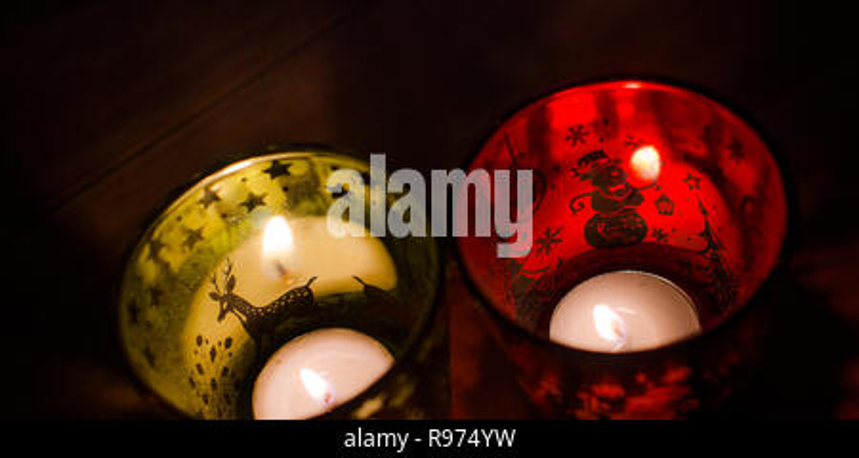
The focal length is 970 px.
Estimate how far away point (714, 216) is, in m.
0.230
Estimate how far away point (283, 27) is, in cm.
27.8
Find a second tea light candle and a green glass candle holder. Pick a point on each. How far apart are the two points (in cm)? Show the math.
Second tea light candle: at (623, 313), depth: about 23.9 cm
Green glass candle holder: at (264, 285), depth: about 24.8 cm
Gap in the image plane: about 9.0 cm
Depth gap = 24.8 - 23.9 = 0.9 cm
Straight-line distance = sqrt(gap in the image plane^2 + depth gap^2) = sqrt(9.0^2 + 0.9^2) = 9.0 cm
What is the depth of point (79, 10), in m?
0.286
